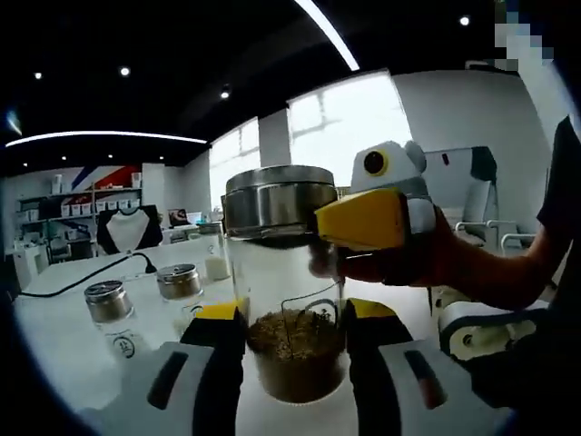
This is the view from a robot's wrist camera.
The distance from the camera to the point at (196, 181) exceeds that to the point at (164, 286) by 420 cm.
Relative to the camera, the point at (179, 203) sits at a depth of 451 cm.
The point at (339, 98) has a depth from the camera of 228 cm.
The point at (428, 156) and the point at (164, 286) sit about 214 cm from each other.
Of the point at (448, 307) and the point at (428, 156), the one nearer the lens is the point at (448, 307).
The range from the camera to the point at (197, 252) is 67 cm.
